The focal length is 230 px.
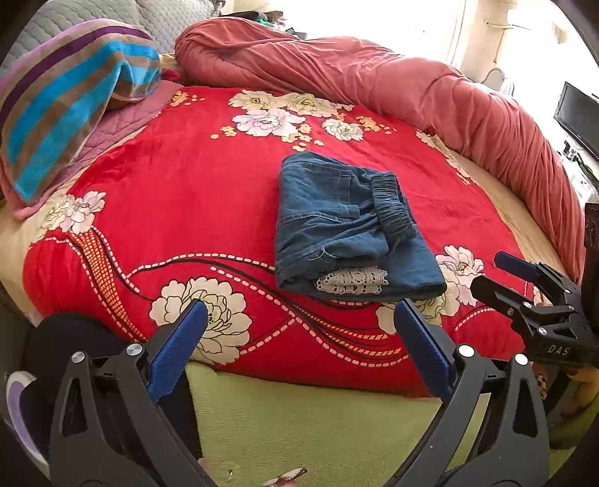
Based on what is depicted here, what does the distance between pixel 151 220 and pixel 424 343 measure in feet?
0.984

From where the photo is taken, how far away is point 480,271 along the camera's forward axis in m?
0.274

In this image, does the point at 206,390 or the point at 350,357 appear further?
the point at 350,357

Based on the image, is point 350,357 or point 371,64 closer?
point 350,357

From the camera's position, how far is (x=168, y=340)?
0.076 meters

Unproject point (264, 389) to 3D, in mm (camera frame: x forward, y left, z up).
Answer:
(177, 32, -136)

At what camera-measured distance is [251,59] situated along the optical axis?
59.6 centimetres

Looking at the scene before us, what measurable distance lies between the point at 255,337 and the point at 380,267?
0.456 ft

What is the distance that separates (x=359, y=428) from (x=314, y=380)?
0.226 feet

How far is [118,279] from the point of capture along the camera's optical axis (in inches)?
7.52

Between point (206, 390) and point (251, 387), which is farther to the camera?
point (251, 387)

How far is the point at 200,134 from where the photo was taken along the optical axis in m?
0.400

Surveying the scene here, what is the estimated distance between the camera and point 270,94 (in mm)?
600

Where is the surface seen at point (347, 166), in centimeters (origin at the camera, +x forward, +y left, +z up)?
(28.2, -6.2, 9.4)

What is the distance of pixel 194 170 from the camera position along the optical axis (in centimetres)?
32.5

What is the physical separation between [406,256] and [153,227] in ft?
0.992

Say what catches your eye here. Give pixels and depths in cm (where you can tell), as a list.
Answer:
- dark screen [577, 116]
- red floral blanket [180, 195]: 28.5 cm
- striped pillow [67, 97]
- green sheet [318, 423]: 15.8 cm
- rolled pink duvet [412, 90]: 58.1 cm

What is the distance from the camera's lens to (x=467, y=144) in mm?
606
